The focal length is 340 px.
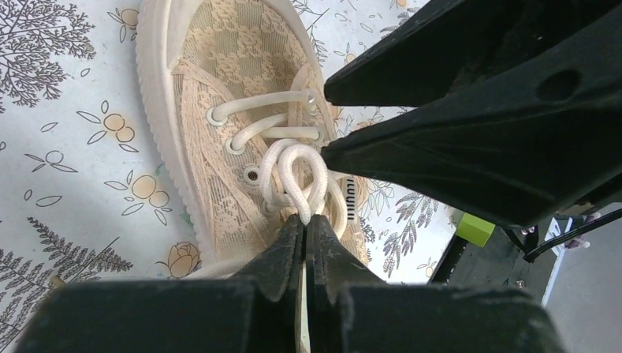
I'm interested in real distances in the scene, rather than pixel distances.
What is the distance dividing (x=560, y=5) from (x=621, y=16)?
4.6cm

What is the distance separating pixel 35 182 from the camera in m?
0.159

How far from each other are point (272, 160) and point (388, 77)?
5.8cm

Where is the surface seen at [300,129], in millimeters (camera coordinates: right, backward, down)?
(-5, -164, -22)

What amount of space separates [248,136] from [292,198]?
3.9 cm

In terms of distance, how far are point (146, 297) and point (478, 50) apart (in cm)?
13.4

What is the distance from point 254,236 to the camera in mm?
139

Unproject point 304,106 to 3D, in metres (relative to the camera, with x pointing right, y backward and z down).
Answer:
(-0.003, -0.170, -0.035)

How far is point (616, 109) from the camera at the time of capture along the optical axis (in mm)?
77

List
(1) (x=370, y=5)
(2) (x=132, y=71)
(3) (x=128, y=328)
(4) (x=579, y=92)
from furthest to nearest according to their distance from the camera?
(1) (x=370, y=5)
(2) (x=132, y=71)
(4) (x=579, y=92)
(3) (x=128, y=328)

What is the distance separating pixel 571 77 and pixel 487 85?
0.019 metres

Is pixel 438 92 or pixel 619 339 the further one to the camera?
pixel 619 339

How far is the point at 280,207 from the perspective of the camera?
14.4 centimetres

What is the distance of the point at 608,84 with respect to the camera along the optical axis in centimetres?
6.8

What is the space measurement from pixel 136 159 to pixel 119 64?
0.053 m

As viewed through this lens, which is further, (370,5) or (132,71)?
(370,5)

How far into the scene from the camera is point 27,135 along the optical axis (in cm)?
16.0

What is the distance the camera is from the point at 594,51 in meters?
0.072

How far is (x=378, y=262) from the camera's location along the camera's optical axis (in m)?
0.248

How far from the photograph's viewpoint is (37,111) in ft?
0.534

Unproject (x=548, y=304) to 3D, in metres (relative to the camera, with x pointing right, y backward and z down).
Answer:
(0.244, -0.341, 0.131)

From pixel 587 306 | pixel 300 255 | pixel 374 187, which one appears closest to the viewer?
pixel 300 255
